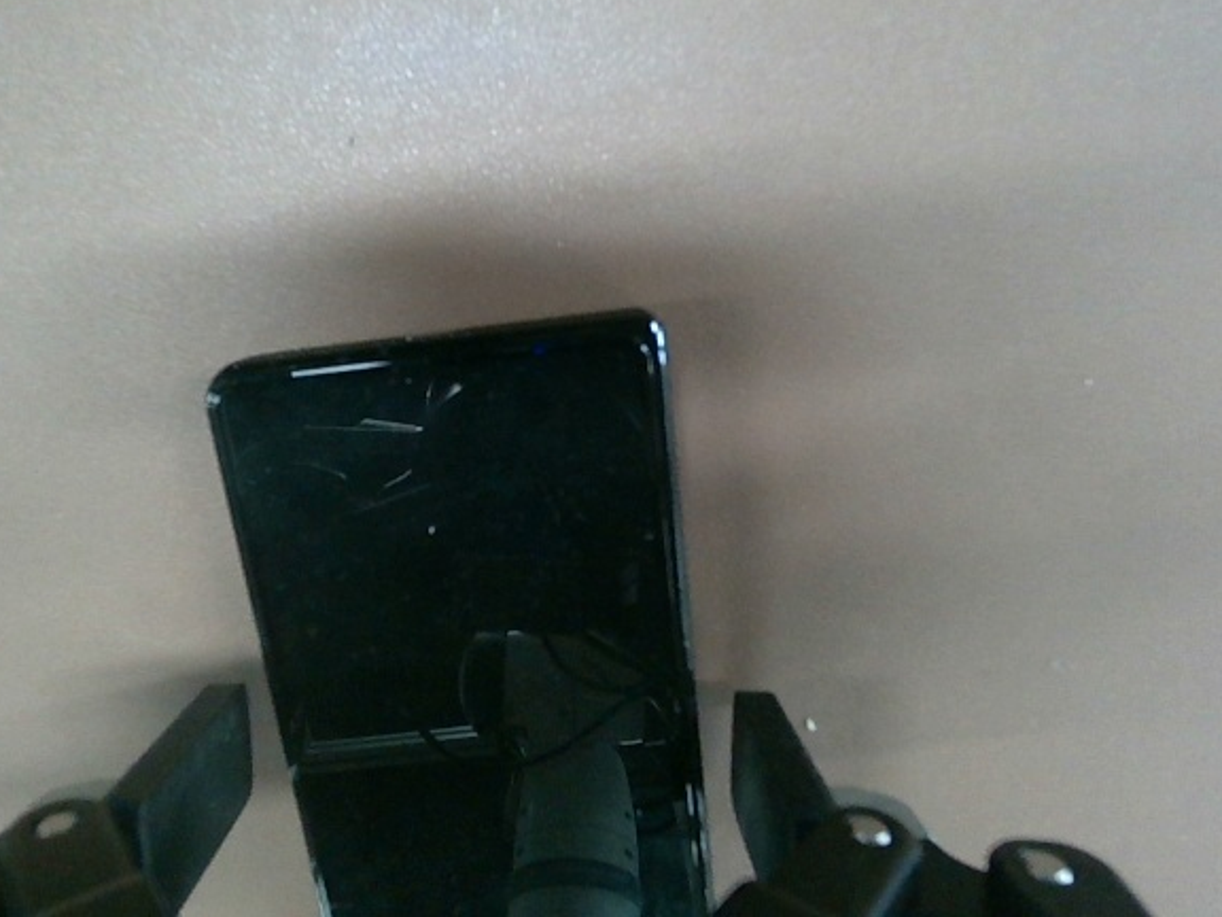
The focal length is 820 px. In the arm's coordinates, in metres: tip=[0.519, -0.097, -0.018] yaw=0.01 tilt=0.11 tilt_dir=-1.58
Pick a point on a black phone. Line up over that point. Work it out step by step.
Black phone: pixel (452, 535)
Where the gripper would land: (498, 709)
Gap right in the image: about -0.005 m
Gap up in the image: about 0.047 m
Image right, in the arm's axes = (cos(yaw), sin(yaw)) = (cos(0.01), sin(0.01)) = (1.000, 0.010)
Image up, in the arm's axes = (-sin(yaw), cos(yaw)) = (-0.010, 1.000)
Move = gap right * image right + gap up * image up = -0.005 * (1.000, 0.010) + 0.047 * (-0.010, 1.000) = (-0.005, 0.047) m
New position = tip + move = (0.519, -0.097) + (-0.005, 0.047) = (0.514, -0.050) m
Length of the move = sqrt((-0.005)^2 + 0.047^2) = 0.047 m
Lined up to begin with (within 0.02 m)? 0.047 >= 0.02, so no
